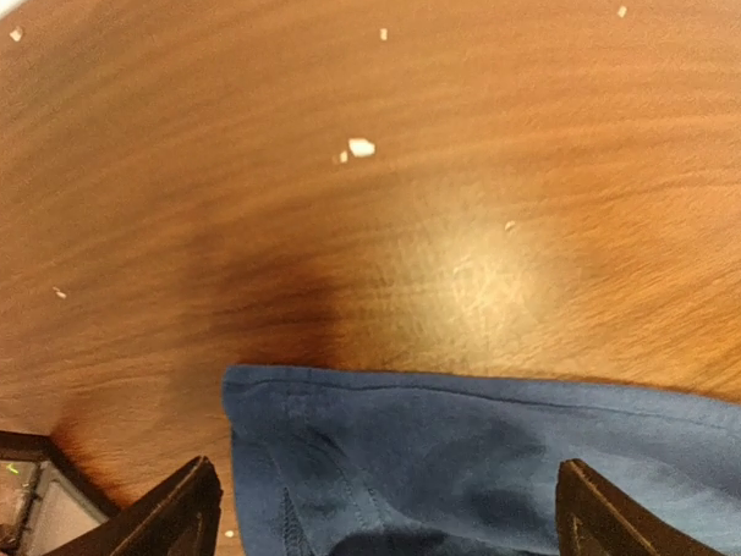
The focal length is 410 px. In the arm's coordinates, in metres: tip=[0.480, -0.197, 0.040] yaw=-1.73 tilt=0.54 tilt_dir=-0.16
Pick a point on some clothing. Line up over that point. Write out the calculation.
Clothing: pixel (357, 463)
Going straight down, the gripper lands at: (387, 459)
Error right in the picture ≈ -0.010 m
Error up in the picture ≈ -0.003 m
Picture right, in the arm's axes = (cos(yaw), sin(yaw)) = (cos(-1.73), sin(-1.73)) = (-0.159, -0.987)
Picture up, in the arm's axes = (-sin(yaw), cos(yaw)) = (0.987, -0.159)
Move = error right × picture right + error up × picture up = -0.010 × (-0.159, -0.987) + (-0.003) × (0.987, -0.159) = (-0.001, 0.010) m
Goal = tip + move = (0.480, -0.197) + (-0.001, 0.010) = (0.479, -0.187) m
Length of the move = √((-0.001)² + 0.010²) = 0.010 m
Lined up already (within 0.02 m)? 0.010 < 0.02, so yes
